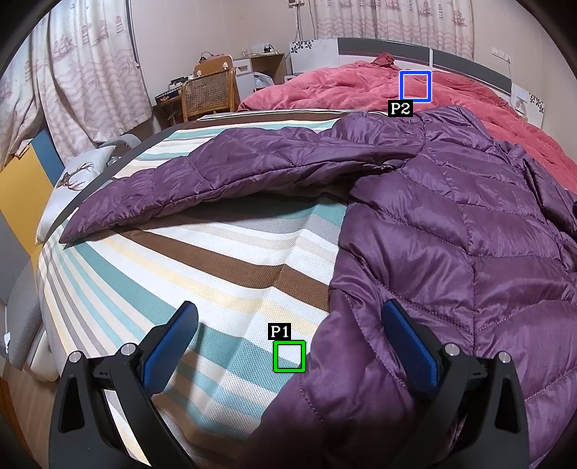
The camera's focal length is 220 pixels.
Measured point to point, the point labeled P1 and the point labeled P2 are thirty-three inches apart.
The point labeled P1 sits four inches from the camera.
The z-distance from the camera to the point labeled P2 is twenty inches.
